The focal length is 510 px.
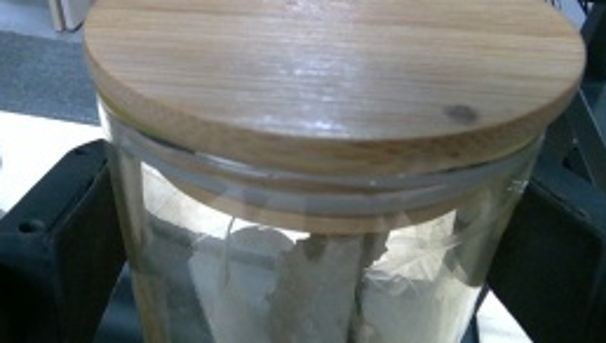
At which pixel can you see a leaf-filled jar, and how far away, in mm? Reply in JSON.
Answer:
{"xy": [318, 311], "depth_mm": 62}

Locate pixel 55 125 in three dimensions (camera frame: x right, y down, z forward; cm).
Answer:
(-16.9, -3.1, 33.0)

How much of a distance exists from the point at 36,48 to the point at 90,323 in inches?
66.45

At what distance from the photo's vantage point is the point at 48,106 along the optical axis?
4.321 ft

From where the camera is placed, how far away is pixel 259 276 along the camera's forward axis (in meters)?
0.059

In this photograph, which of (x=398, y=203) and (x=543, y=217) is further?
(x=543, y=217)

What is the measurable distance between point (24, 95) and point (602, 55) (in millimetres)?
1472

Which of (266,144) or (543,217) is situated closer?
(266,144)

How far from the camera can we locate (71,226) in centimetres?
6.9

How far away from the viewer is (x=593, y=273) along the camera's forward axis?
0.241ft

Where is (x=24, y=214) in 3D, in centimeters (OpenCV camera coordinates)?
(-3.9, 0.6, 6.8)

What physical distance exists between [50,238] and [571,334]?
2.92 inches

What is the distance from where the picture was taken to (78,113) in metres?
1.311

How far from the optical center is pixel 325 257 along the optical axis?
0.056 m

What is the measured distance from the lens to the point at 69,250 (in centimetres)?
6.9

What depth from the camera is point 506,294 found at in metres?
0.093

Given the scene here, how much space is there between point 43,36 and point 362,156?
5.841 ft

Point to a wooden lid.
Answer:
[334, 52]
